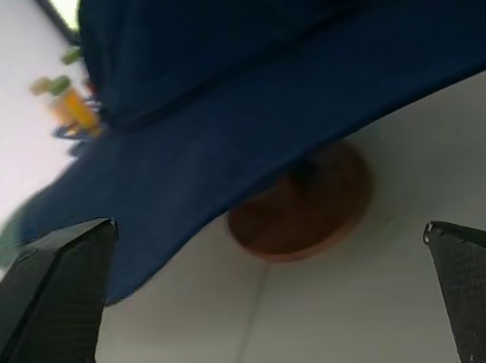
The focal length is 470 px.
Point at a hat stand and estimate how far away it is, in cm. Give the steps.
Pixel: (260, 222)
Opposite edges: (249, 251), (366, 168)
Size in pixels = sqrt((366 - 249)**2 + (251 - 168)**2) = 143 px
Real size ~ 11.6 cm
Distance = focal length * real size / size in pixels = 470 * 11.6 / 143 = 38.1 cm
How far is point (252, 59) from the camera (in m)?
0.296
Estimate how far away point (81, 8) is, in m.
0.305
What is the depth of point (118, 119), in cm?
32.2
